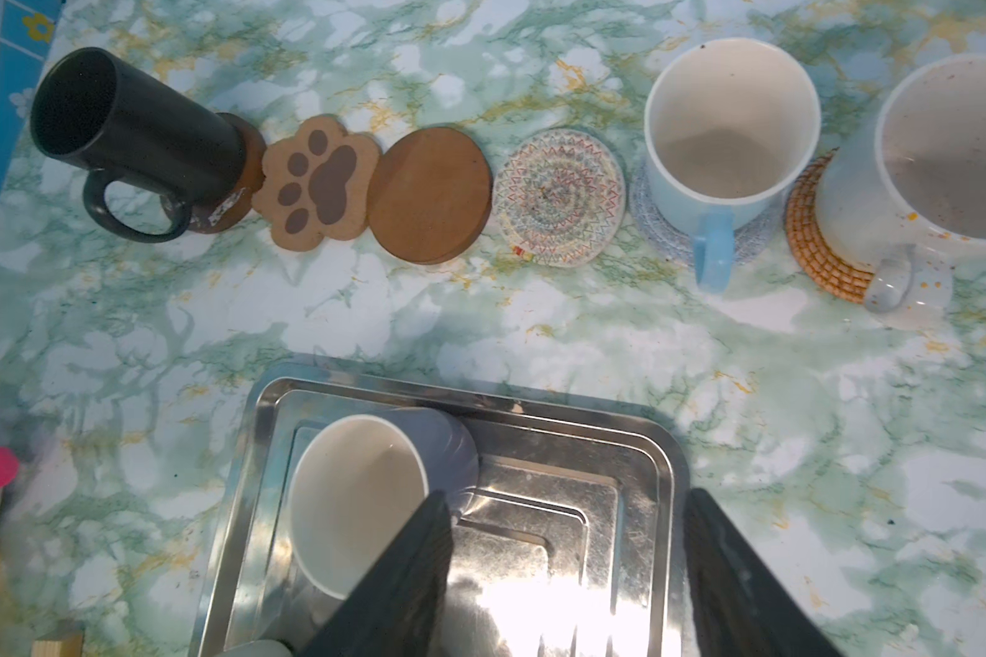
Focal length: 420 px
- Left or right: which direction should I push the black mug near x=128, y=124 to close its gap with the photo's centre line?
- right
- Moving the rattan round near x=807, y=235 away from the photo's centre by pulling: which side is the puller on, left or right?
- right
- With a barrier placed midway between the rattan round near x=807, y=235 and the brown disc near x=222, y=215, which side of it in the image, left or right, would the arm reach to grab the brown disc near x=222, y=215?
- left
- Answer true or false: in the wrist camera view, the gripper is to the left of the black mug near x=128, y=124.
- false
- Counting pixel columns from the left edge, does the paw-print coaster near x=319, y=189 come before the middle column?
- yes
